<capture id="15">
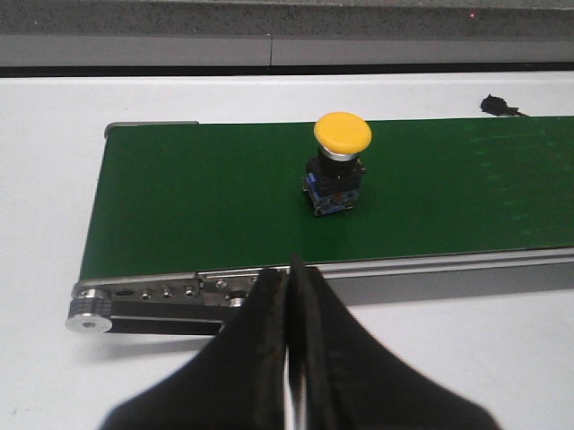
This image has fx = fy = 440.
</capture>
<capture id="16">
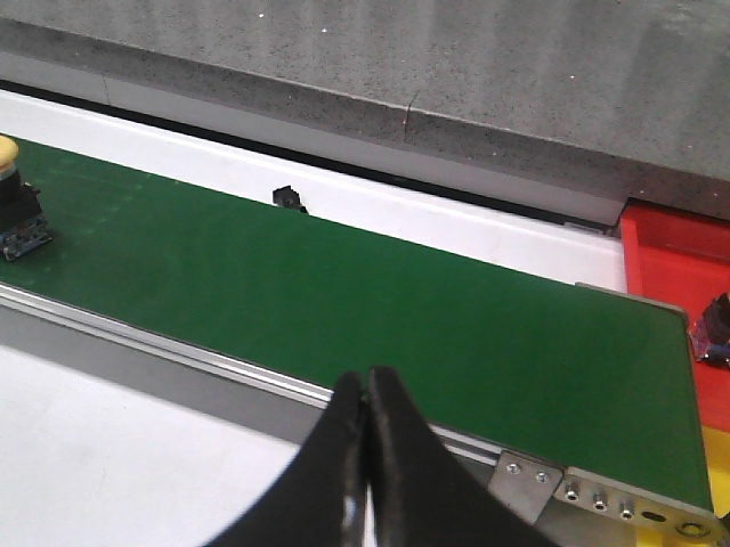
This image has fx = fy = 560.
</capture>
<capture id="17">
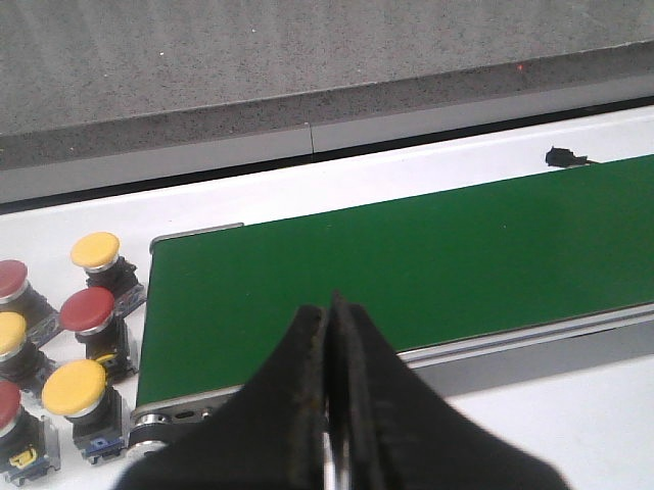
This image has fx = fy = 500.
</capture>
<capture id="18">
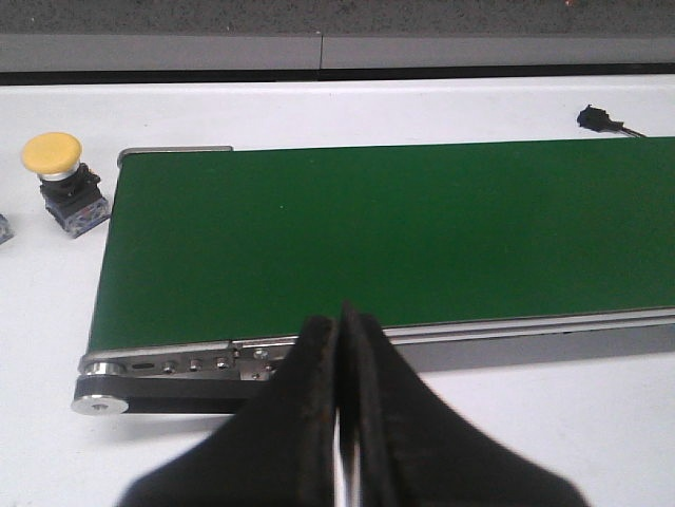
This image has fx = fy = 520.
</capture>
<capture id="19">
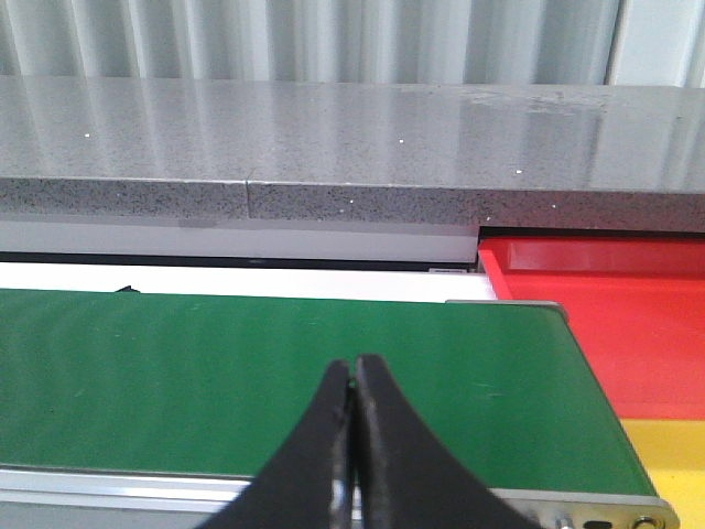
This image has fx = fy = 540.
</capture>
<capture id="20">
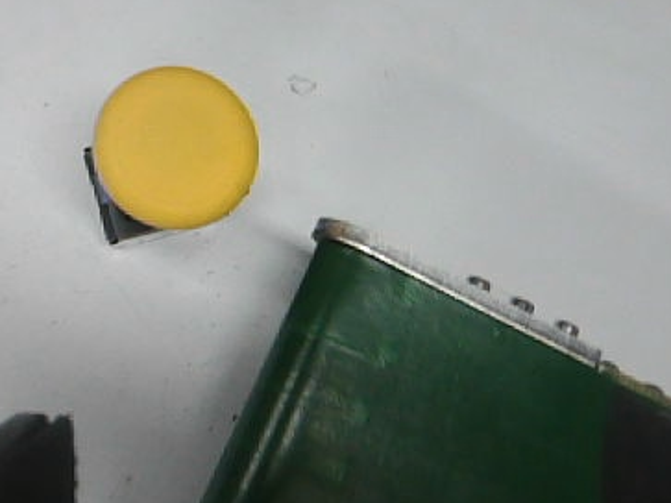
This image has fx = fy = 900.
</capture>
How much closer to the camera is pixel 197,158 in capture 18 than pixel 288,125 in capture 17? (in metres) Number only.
0.193
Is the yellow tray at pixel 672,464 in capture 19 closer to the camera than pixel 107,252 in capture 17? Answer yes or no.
yes
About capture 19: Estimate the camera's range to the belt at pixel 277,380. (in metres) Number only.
0.289
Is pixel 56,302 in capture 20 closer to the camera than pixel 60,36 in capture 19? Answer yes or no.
yes
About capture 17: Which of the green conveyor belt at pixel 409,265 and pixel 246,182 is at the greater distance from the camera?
pixel 246,182
